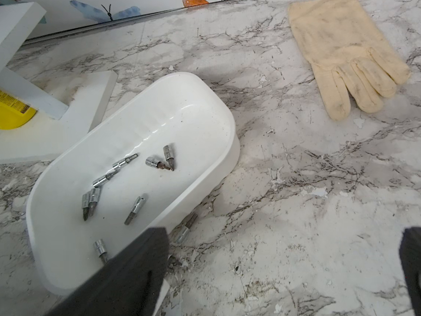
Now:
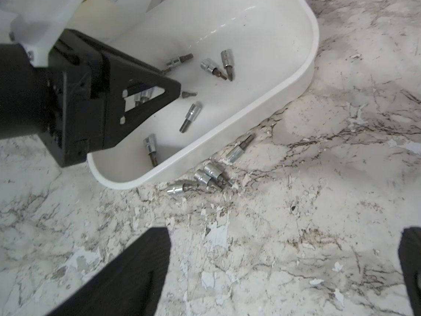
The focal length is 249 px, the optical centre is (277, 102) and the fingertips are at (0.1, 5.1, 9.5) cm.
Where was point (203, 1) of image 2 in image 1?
[143, 110]
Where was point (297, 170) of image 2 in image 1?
[237, 234]
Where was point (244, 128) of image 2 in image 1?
[189, 207]
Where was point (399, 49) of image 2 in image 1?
[299, 121]
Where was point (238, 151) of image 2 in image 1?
[185, 231]
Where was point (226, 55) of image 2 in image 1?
[167, 149]
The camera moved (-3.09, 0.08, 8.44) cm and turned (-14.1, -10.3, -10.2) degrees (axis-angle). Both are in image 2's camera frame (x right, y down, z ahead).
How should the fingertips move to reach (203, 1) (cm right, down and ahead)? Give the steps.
In image 1: (143, 110)
Lens distortion: small, but non-square pixels can throw off triangulation
Depth by eye: about 29.3 cm
Right of the camera: about -8.7 cm
Down from the camera: about -11.1 cm
Offset = (right, down, depth) - fingertips = (-8.7, -11.1, 29.3) - (0.1, 5.1, 9.5) = (-8.8, -16.2, 19.8) cm
Between the fingers? no
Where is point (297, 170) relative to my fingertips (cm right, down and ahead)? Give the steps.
In image 1: (237, 234)
Lens distortion: small
Without the rotation = (237, 234) rotated by (14.1, 10.3, 10.2) degrees = (268, 158)
Parallax in x = 268 - 297 = -29 px
Pixels from centre = 268 - 277 = -9 px
Depth = (focal length * move right - pixels from centre * move ahead) / parallax = (249 * (-3.09) - (-9) * 8.44) / (-29) = (-769.41 - (-75.96)) / (-29) = -693.45 / (-29) = 23.9 cm
Right of the camera: about 1.9 cm
Down from the camera: about 6.1 cm
Offset = (right, down, depth) - fingertips = (1.9, 6.1, 23.9) - (0.1, 5.1, 9.5) = (1.8, 1.0, 14.4) cm
Between the fingers? no
